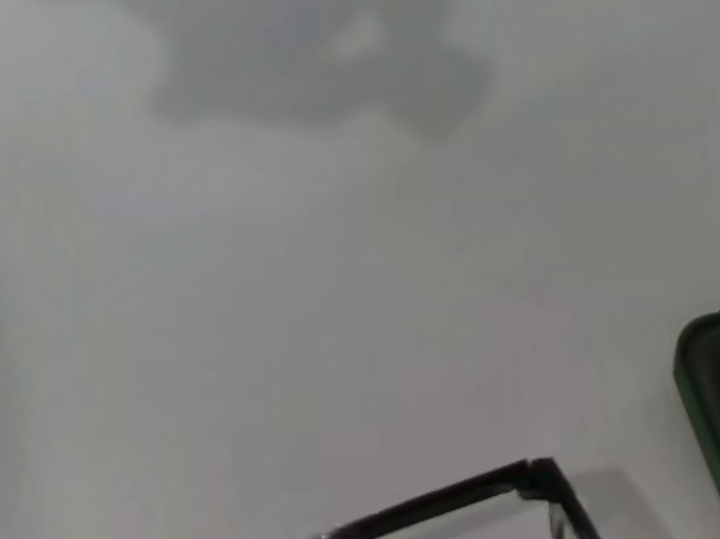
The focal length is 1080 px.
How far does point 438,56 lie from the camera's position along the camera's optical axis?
0.902 feet

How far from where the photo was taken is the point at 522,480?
0.743 feet

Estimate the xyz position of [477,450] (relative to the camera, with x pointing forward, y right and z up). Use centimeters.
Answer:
(23.0, 2.5, -3.9)

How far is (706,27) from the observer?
0.266 metres

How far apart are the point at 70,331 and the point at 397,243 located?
0.080 metres

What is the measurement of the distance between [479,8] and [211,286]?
0.326 ft

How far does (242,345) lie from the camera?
251 mm

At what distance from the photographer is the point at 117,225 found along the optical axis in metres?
0.272

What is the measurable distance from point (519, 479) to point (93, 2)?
176 mm

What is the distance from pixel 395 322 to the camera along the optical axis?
24.6 centimetres

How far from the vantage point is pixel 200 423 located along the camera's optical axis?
245 millimetres

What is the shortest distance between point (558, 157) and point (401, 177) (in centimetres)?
3.8

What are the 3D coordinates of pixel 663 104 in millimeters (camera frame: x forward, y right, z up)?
(258, 74, 40)

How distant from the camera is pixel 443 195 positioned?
0.846 ft

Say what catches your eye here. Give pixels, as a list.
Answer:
- glasses (401, 513)
